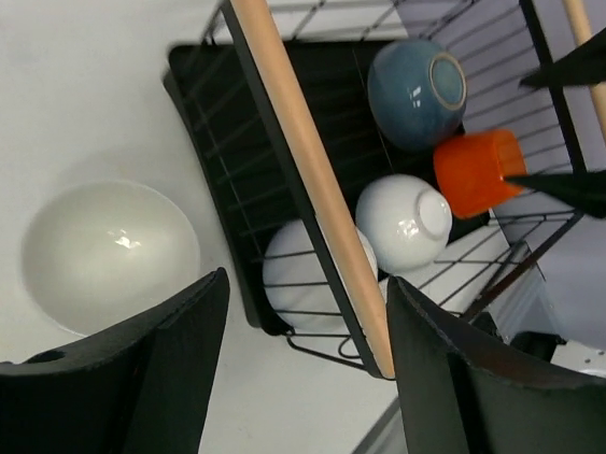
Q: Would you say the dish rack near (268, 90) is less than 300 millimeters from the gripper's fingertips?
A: Yes.
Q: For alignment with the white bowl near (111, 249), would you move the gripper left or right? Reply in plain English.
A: To grasp the white bowl near (111, 249), the jaws have to slide left.
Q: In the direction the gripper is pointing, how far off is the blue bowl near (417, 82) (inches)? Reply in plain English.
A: Along the tool axis, the blue bowl near (417, 82) sits beyond the tool tip by 14.4 inches.
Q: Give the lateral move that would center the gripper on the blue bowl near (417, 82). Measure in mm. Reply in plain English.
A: For the fingers to line up with the blue bowl near (417, 82), the hand should shift 110 millimeters right.
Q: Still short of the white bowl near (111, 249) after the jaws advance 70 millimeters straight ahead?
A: Yes.
